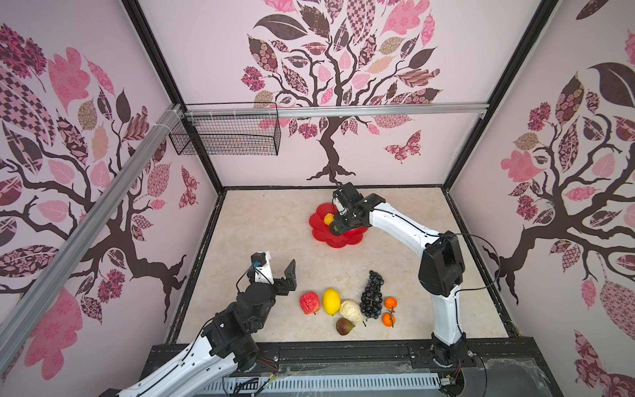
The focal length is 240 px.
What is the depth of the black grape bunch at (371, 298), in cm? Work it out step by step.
Real span ≈ 12.6 cm
Edges: (370, 317), (372, 279)
Span in the image = √((372 − 370)² + (317 − 279)²) = 38 px
Depth = focal length × real span / span in the image = 240 × 12.6 / 38 = 79.6 cm
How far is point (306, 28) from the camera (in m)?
0.752
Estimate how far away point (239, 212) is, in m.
1.146
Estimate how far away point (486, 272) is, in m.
0.991
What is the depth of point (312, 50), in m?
0.798
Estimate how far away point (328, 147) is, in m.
1.115
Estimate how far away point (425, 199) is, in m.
1.195
